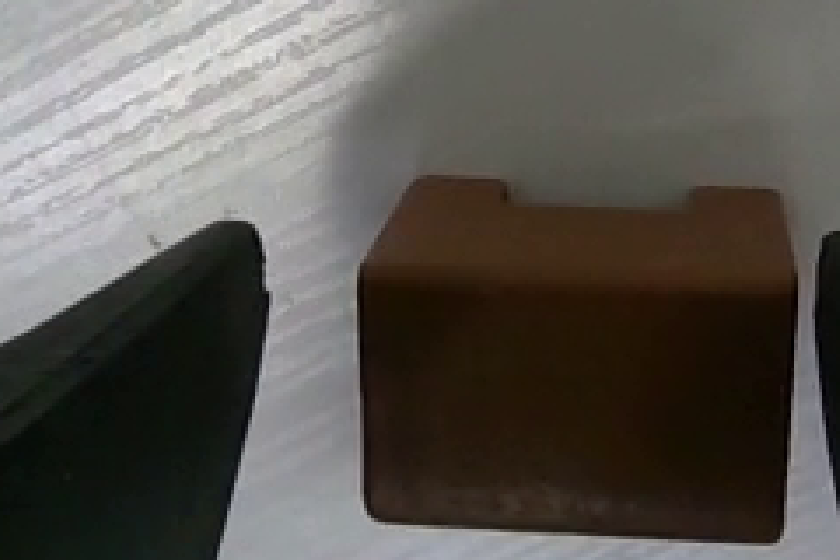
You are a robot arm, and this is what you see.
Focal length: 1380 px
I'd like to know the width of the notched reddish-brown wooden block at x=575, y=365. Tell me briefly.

The notched reddish-brown wooden block at x=575, y=365 is approximately 4 centimetres in width.

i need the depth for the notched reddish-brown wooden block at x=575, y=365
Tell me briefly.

The notched reddish-brown wooden block at x=575, y=365 lies at roughly 14 centimetres from the camera.

